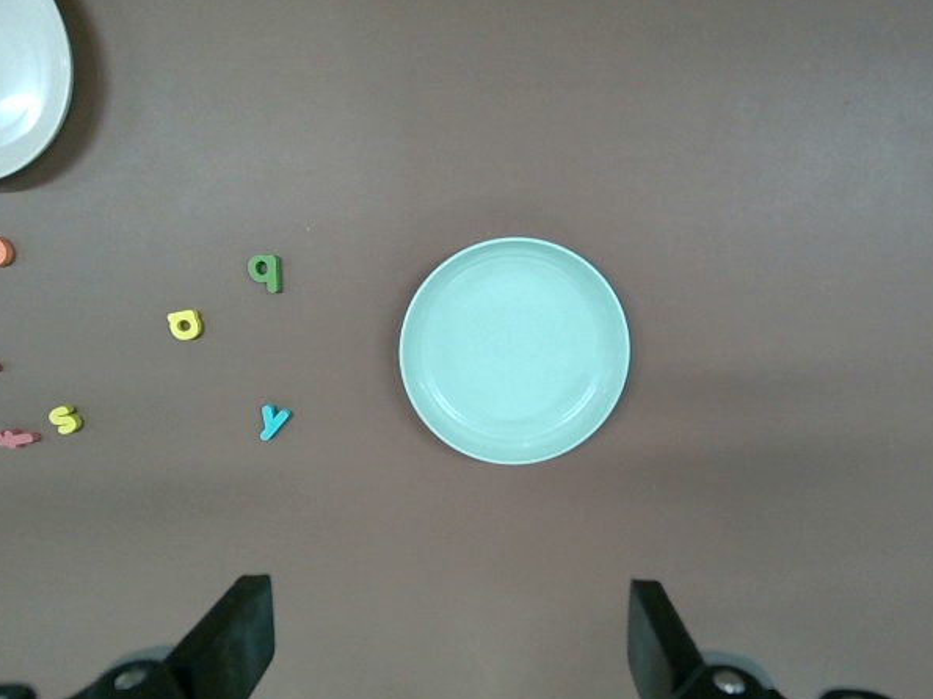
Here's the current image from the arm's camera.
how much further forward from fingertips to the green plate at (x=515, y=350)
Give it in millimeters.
Around 387 millimeters to go.
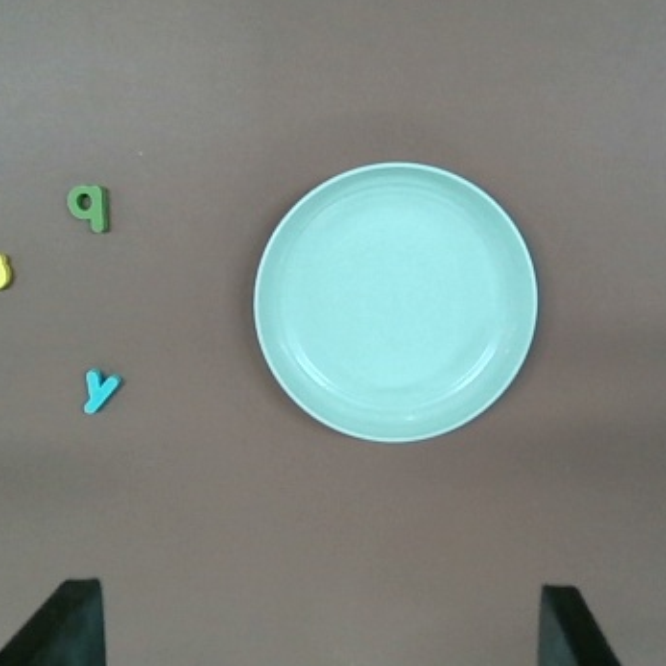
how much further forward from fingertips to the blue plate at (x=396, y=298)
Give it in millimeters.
Around 385 millimeters to go.
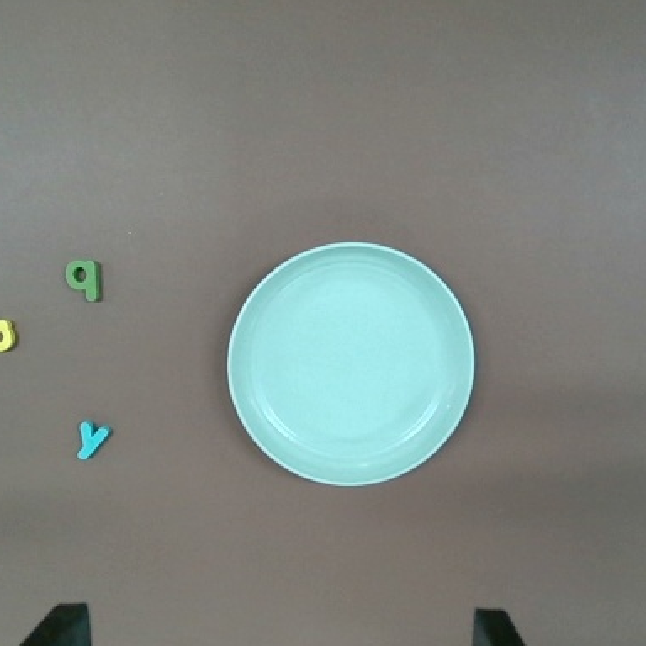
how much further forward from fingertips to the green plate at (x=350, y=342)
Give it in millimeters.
Around 386 millimeters to go.
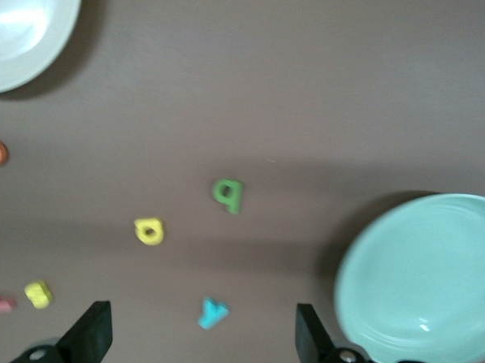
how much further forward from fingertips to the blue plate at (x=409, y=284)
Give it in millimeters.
Around 161 millimeters to go.
